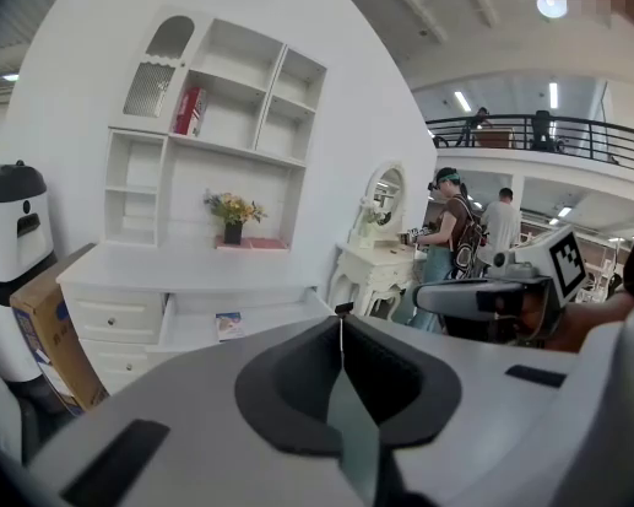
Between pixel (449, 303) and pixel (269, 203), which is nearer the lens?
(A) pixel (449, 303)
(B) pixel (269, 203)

A

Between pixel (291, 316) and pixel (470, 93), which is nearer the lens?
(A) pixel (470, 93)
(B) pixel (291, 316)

B

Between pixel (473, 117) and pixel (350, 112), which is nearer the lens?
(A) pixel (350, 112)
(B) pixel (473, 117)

A

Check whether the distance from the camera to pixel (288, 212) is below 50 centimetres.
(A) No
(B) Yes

A

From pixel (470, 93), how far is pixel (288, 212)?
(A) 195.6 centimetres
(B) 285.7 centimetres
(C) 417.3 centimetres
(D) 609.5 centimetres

D

